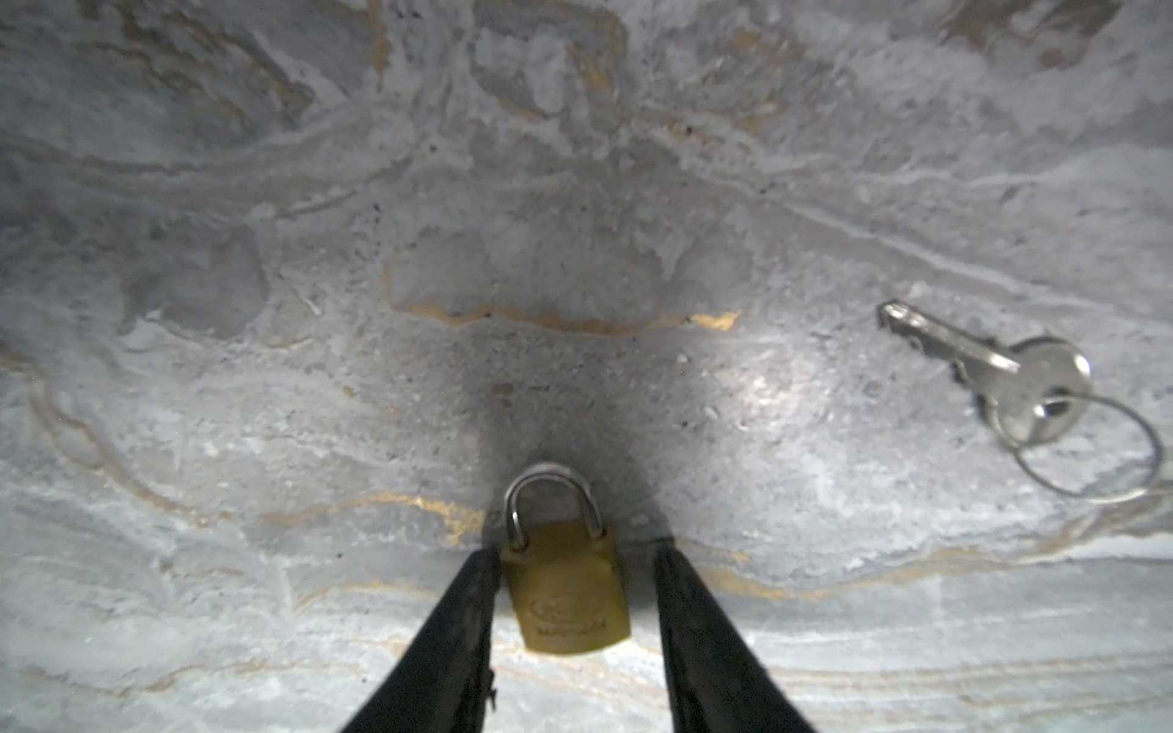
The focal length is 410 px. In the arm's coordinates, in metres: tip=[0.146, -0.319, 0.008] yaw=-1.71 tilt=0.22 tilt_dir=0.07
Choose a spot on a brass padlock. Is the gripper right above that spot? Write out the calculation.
Brass padlock: at (566, 590)
Spot straight below the gripper: (572, 580)
Offset right in the picture ≈ -0.001 m
Offset up in the picture ≈ 0.003 m
Picture right, in the arm's axes = (cos(yaw), sin(yaw)) = (cos(-1.71), sin(-1.71)) = (-0.139, -0.990)
Picture up, in the arm's axes = (-sin(yaw), cos(yaw)) = (0.990, -0.139)
Move = offset right × picture right + offset up × picture up = -0.001 × (-0.139, -0.990) + 0.003 × (0.990, -0.139) = (0.003, 0.001) m
Target = tip + move = (0.146, -0.319) + (0.003, 0.001) = (0.149, -0.318) m
Length of the move = √(0.003² + 0.001²) = 0.003 m
Lined up (within 0.02 m)? 0.003 < 0.02, so yes
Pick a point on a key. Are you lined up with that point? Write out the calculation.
Key: at (991, 371)
Spot straight below the gripper: (572, 580)
Offset right in the picture ≈ 0.081 m
Offset up in the picture ≈ 0.048 m
Picture right, in the arm's axes = (cos(yaw), sin(yaw)) = (cos(-1.71), sin(-1.71)) = (-0.139, -0.990)
Picture up, in the arm's axes = (-sin(yaw), cos(yaw)) = (0.990, -0.139)
Move = offset right × picture right + offset up × picture up = 0.081 × (-0.139, -0.990) + 0.048 × (0.990, -0.139) = (0.036, -0.087) m
Target = tip + move = (0.146, -0.319) + (0.036, -0.087) = (0.182, -0.406) m
Length of the move = √(0.036² + (-0.087)²) = 0.094 m
Lined up (within 0.02 m)? 0.094 ≥ 0.02, so no
